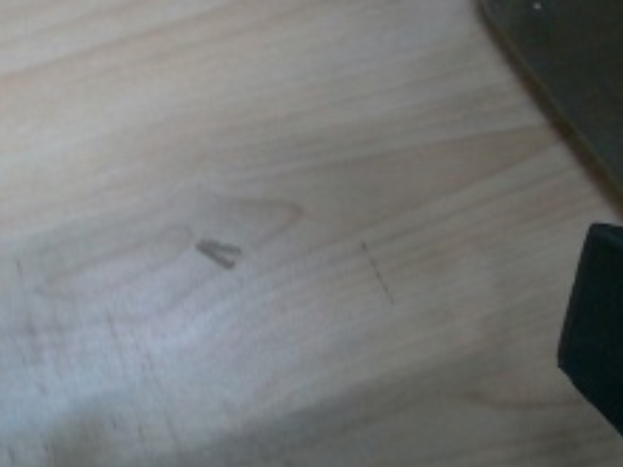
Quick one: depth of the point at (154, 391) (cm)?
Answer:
12.0 centimeters
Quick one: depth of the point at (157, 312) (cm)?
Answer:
12.8 centimeters
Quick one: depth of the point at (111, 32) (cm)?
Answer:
16.2 centimeters
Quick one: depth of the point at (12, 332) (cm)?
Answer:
12.2 centimeters
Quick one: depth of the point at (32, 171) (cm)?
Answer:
14.0 centimeters
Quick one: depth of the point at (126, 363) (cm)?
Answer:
12.2 centimeters
